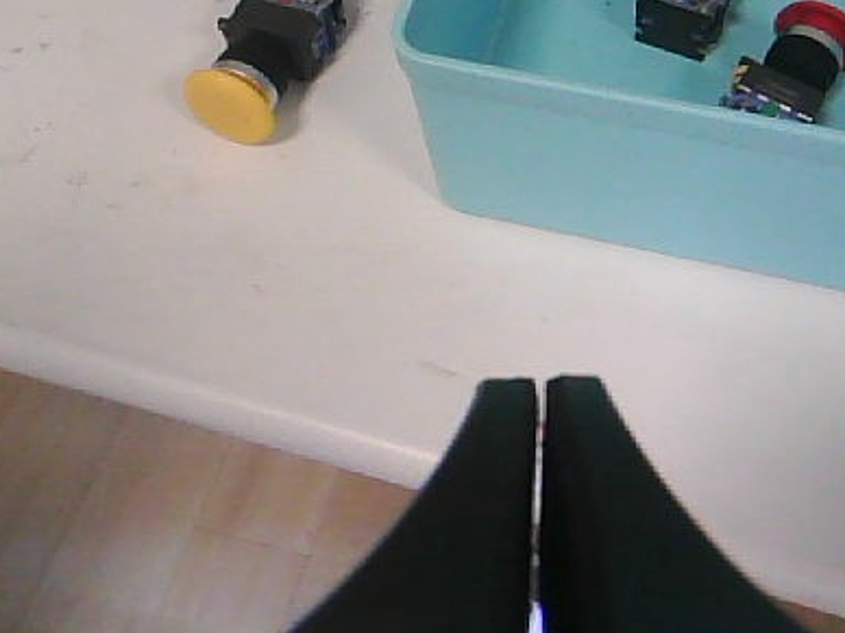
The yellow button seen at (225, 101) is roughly 38 millimeters across.
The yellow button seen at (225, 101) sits 420 millimeters from the camera.
